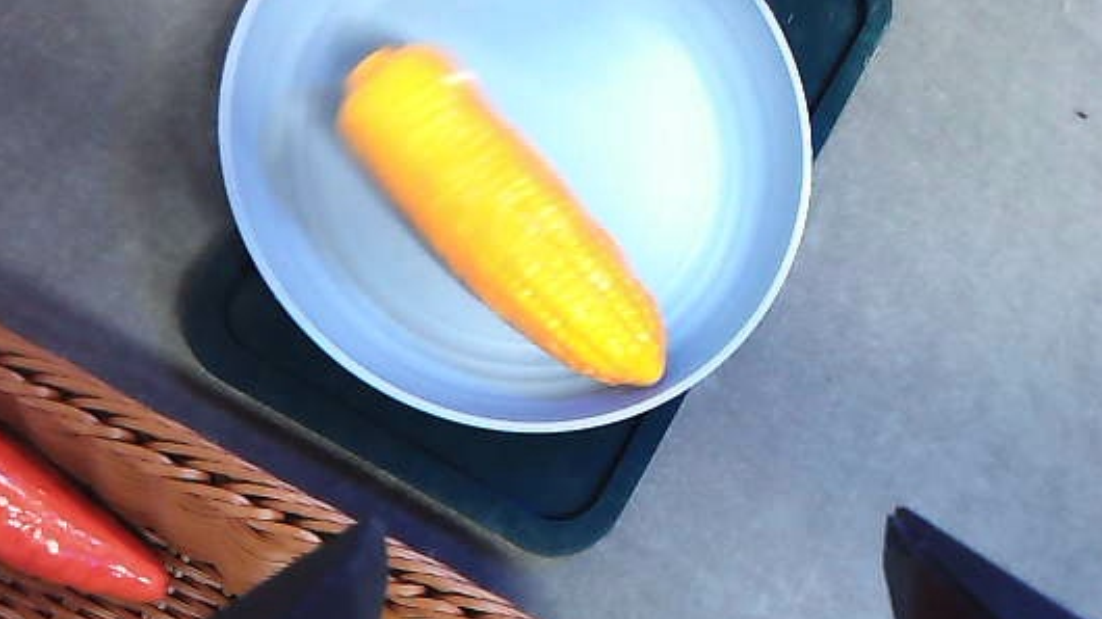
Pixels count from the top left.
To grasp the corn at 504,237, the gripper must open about 48 mm.
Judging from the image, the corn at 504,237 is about 144 mm long.
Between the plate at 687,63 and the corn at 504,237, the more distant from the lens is the plate.
